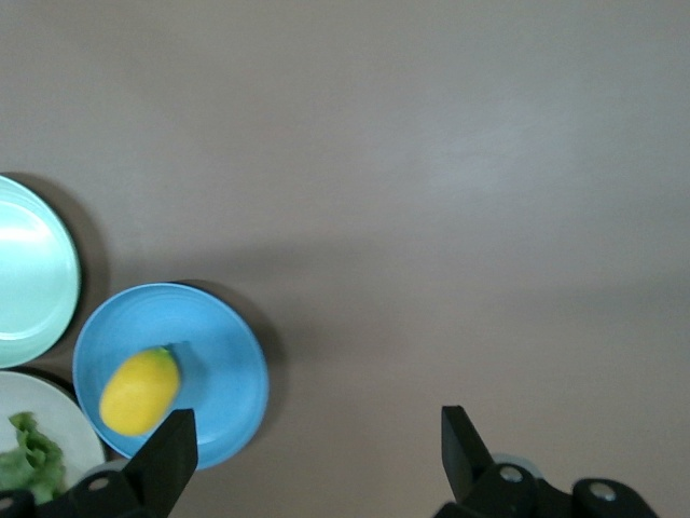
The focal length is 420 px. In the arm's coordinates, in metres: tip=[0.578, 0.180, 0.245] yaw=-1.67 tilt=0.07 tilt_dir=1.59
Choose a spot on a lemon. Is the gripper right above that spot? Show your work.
Lemon: pixel (140, 393)
Going straight down, the gripper lands at: (353, 288)
Gap right in the picture ≈ -0.194 m
Gap up in the picture ≈ -0.087 m
Picture right, in the arm's axes = (cos(yaw), sin(yaw)) = (cos(-1.67), sin(-1.67)) = (-0.099, -0.995)
Picture up, in the arm's axes = (-sin(yaw), cos(yaw)) = (0.995, -0.099)
Move = gap right × picture right + gap up × picture up = -0.194 × (-0.099, -0.995) + (-0.087) × (0.995, -0.099) = (-0.067, 0.202) m
Target = tip + move = (0.578, 0.180) + (-0.067, 0.202) = (0.511, 0.382) m
Distance to move = √((-0.067)² + 0.202²) = 0.213 m
Lined up (within 0.02 m)? 0.213 ≥ 0.02, so no
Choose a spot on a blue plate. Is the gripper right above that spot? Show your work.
Blue plate: pixel (217, 350)
Going straight down, the gripper lands at: (353, 288)
Gap right in the picture ≈ -0.140 m
Gap up in the picture ≈ -0.062 m
Picture right, in the arm's axes = (cos(yaw), sin(yaw)) = (cos(-1.67), sin(-1.67)) = (-0.099, -0.995)
Picture up, in the arm's axes = (-sin(yaw), cos(yaw)) = (0.995, -0.099)
Move = gap right × picture right + gap up × picture up = -0.140 × (-0.099, -0.995) + (-0.062) × (0.995, -0.099) = (-0.048, 0.145) m
Target = tip + move = (0.578, 0.180) + (-0.048, 0.145) = (0.530, 0.325) m
Distance to move = √((-0.048)² + 0.145²) = 0.153 m
Lined up (within 0.02 m)? 0.153 ≥ 0.02, so no
